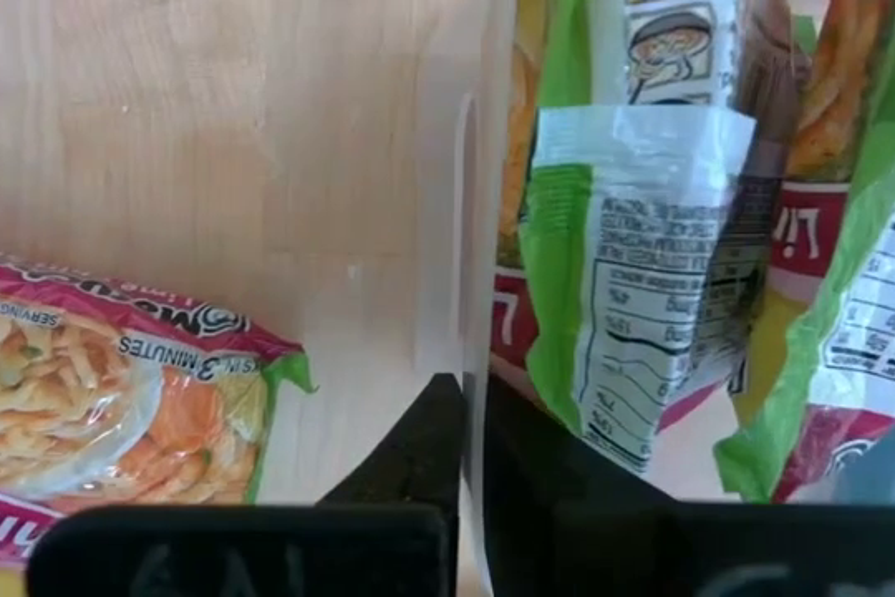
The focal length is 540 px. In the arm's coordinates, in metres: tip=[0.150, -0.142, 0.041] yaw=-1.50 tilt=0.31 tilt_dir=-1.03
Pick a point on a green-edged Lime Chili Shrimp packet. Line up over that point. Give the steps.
Green-edged Lime Chili Shrimp packet: at (852, 309)
Where the gripper would land: (387, 325)
Offset right in the image ≈ 0.064 m
Offset up in the image ≈ 0.021 m
Image right, in the arm's axes = (cos(yaw), sin(yaw)) = (cos(-1.50), sin(-1.50)) = (0.071, -0.997)
Image up, in the arm's axes = (-sin(yaw), cos(yaw)) = (0.997, 0.071)
Move = offset right × image right + offset up × image up = 0.064 × (0.071, -0.997) + 0.021 × (0.997, 0.071) = (0.025, -0.062) m
Target = tip + move = (0.150, -0.142) + (0.025, -0.062) = (0.175, -0.204) m
Length of the move = √(0.025² + (-0.062)²) = 0.067 m
Lined up before the move (within 0.02 m)? 0.067 ≥ 0.02, so no
